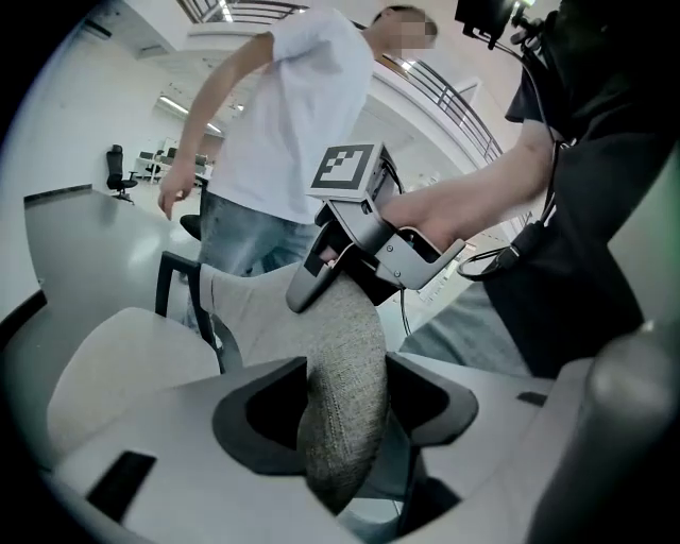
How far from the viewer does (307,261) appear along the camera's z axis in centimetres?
14.7

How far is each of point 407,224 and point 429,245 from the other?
0.025 metres

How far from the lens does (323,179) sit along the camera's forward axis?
12.7 cm

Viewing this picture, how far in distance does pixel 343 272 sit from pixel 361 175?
0.091 metres

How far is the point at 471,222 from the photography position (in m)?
0.108

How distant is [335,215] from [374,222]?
0.108 ft

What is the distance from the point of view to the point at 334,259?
0.141 meters

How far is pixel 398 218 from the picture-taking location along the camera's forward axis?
0.124 meters

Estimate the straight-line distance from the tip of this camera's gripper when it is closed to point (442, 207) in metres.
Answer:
0.130

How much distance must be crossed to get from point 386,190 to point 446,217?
64mm

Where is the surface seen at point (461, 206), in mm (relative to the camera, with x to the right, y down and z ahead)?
(95, -55, 106)

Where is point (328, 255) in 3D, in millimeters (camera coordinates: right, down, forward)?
(-13, -17, 141)

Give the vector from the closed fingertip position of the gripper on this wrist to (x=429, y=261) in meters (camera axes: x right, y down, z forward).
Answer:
(0.059, -0.064, 0.006)

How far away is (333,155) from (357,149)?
24 millimetres

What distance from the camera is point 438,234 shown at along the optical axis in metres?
0.117

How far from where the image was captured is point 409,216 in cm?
12.1

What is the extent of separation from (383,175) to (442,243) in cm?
8.5

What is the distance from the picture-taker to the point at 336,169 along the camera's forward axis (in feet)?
0.401

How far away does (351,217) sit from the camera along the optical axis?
0.118 m

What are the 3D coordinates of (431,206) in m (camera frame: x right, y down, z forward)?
(0.072, -0.056, 0.115)
